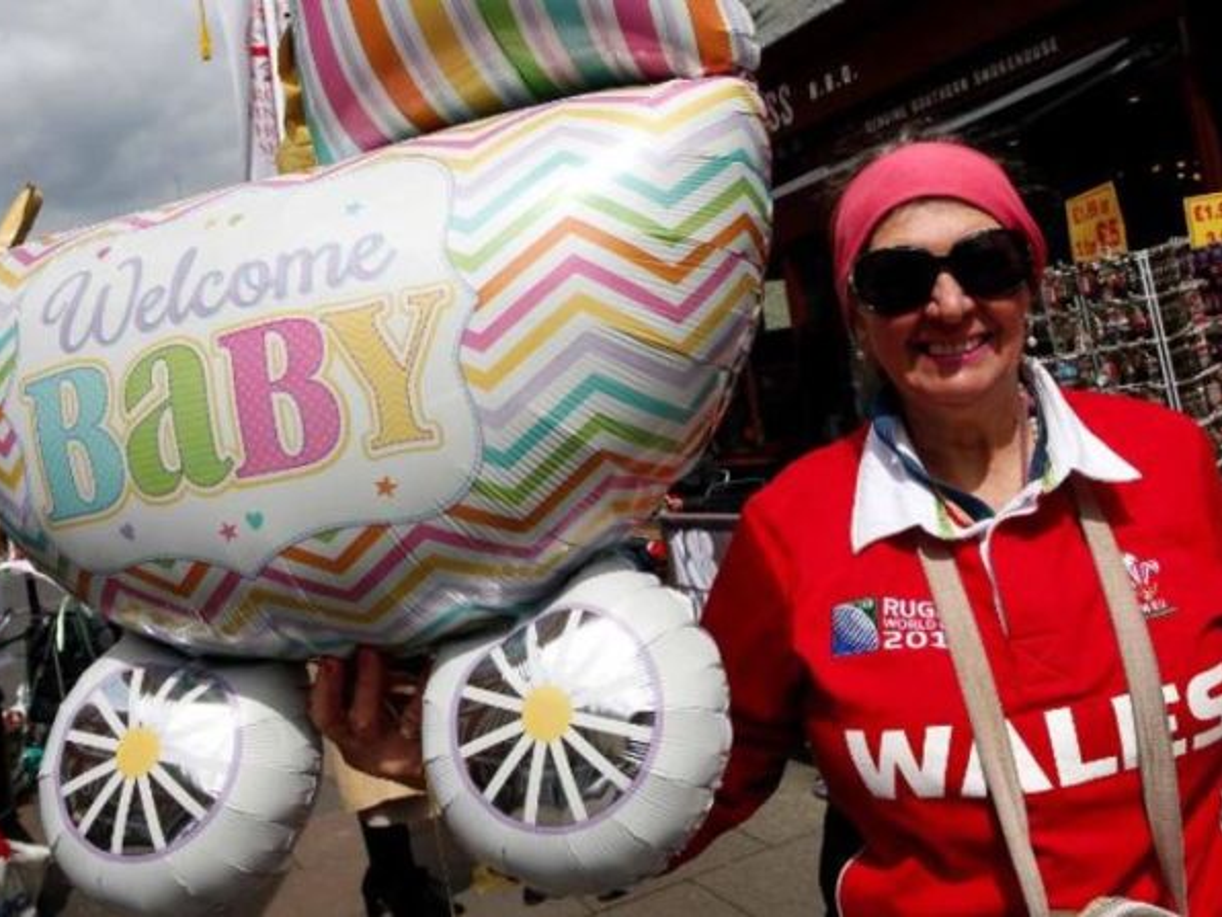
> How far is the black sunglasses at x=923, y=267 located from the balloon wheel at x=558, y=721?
About 0.426 m
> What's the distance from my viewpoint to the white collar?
About 1.111 m
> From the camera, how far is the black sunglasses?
About 1.089 m
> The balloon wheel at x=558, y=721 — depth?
About 1.022 m
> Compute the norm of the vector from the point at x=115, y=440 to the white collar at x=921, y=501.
About 0.606 m
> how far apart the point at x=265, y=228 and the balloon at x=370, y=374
About 0.145 m
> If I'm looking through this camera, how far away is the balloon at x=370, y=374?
About 1.041 m
